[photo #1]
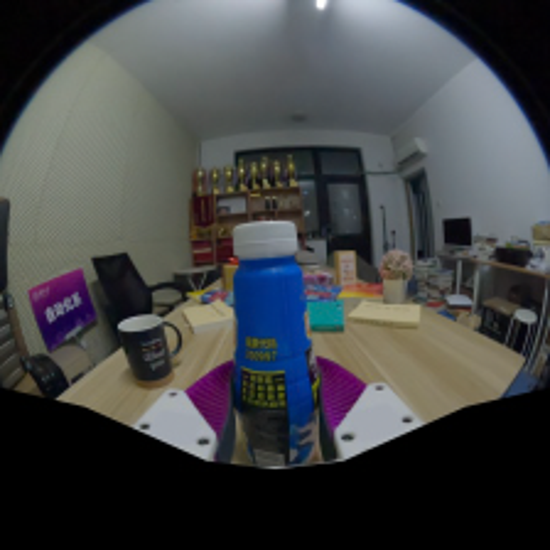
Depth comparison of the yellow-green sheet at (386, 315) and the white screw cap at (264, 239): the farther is the yellow-green sheet.
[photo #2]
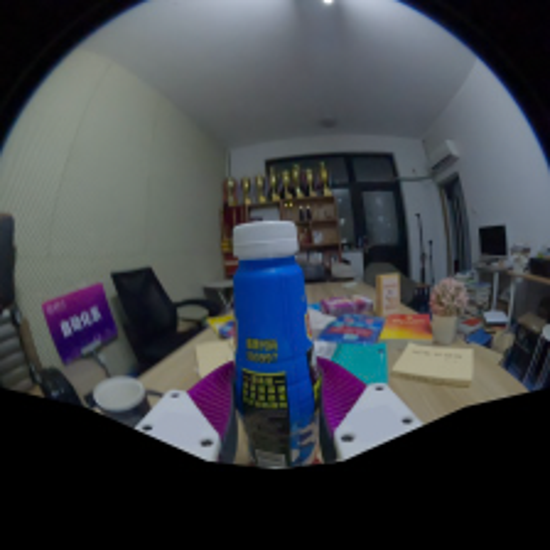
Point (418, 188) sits 2899 mm from the camera.
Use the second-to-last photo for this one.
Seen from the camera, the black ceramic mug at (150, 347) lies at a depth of 283 mm.
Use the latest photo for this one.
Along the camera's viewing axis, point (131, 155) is 1359 mm out.
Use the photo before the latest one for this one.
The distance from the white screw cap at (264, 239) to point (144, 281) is 1737 mm.
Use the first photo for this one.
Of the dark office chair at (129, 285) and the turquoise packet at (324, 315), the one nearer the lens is the turquoise packet.
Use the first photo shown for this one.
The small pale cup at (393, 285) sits 632 mm from the camera.
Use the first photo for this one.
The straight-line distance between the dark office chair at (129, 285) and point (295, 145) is 3299 mm.
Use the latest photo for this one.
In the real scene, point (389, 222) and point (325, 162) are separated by 1439 mm, point to point.
